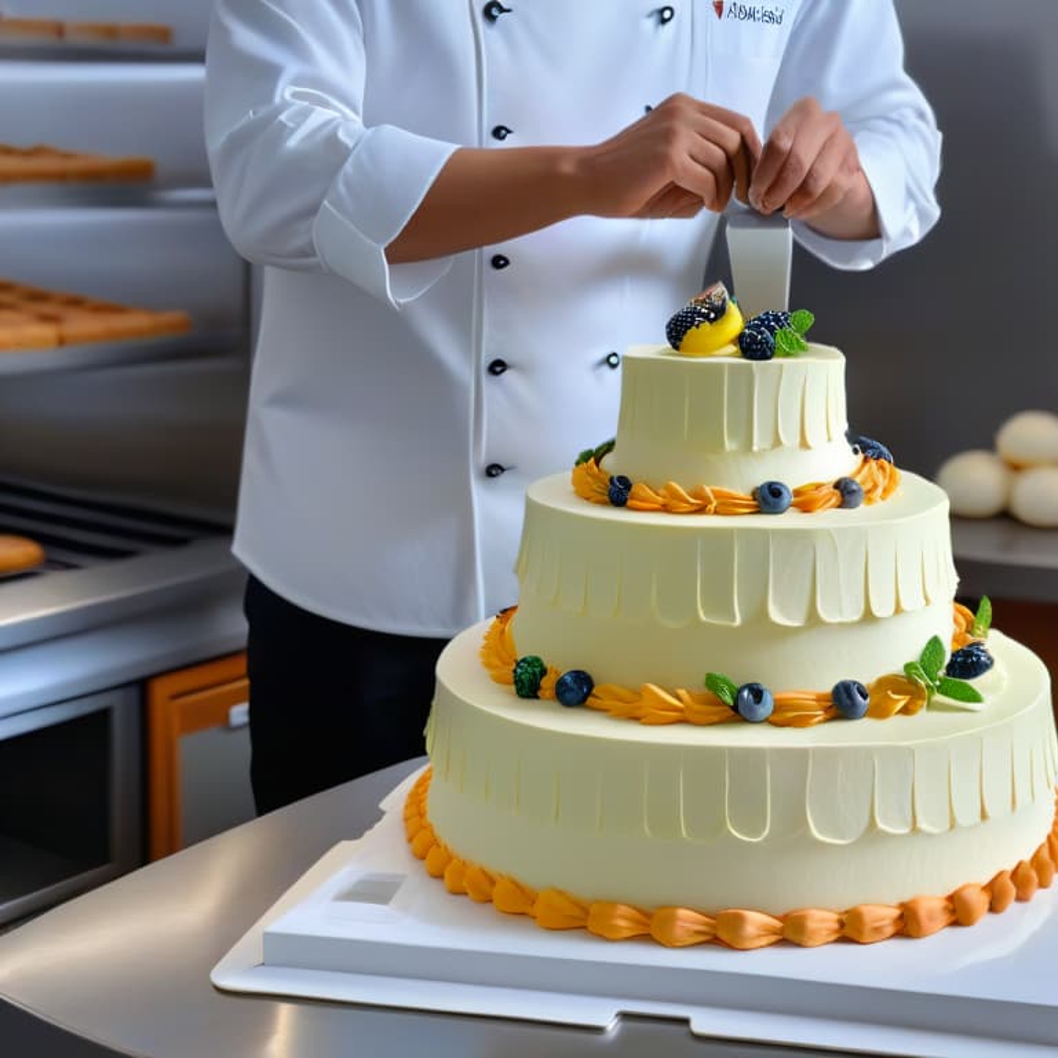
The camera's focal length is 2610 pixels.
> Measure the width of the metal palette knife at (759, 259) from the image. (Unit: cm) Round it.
4 centimetres
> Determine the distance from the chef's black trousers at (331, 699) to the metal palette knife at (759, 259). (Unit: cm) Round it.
53 centimetres
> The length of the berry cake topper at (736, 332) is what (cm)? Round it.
9 centimetres
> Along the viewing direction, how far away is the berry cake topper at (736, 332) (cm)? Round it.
169 centimetres
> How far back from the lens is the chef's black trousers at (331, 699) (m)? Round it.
2.06 metres
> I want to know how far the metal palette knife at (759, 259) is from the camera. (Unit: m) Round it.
1.79 metres
